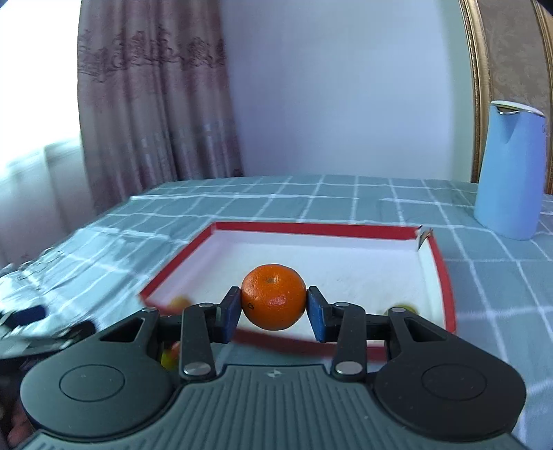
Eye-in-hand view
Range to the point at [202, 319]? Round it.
~8 centimeters
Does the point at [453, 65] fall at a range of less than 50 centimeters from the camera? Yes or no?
No
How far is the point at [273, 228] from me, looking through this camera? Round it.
~38 centimeters
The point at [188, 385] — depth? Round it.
~5 centimeters
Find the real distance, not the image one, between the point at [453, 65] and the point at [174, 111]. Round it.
~121 centimeters
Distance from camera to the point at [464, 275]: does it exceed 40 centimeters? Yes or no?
No
